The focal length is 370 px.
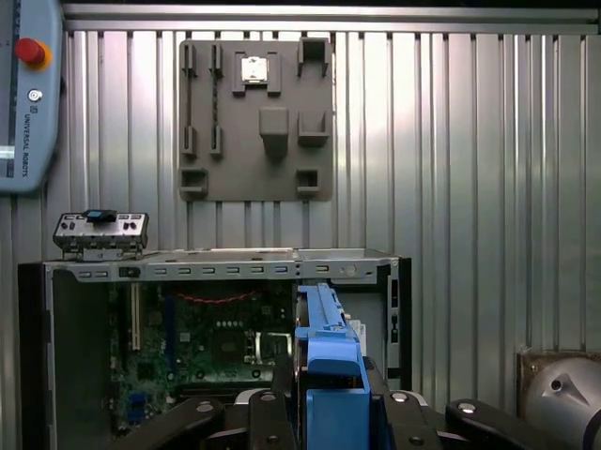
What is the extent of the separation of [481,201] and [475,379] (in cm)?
25.3

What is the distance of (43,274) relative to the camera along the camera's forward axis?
33.5 centimetres

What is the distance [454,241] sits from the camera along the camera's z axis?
1.700 ft

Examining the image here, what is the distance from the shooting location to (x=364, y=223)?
1.693 feet

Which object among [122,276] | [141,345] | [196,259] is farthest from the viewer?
[141,345]

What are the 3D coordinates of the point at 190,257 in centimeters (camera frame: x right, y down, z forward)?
(-11.6, 2.9, 38.9)

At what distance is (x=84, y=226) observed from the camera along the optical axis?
37.5 cm

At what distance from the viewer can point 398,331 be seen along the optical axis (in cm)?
34.7

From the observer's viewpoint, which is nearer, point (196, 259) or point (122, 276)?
point (122, 276)

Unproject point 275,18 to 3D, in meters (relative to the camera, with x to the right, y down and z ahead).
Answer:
(-0.035, -0.292, 0.508)

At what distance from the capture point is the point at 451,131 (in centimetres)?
51.7

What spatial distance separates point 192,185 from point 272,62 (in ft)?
0.637

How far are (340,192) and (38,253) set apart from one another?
1.380ft

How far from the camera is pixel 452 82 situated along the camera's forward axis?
51.6 centimetres

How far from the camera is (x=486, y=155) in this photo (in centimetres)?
51.9

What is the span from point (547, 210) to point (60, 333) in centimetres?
62.0

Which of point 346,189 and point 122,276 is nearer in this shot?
point 122,276
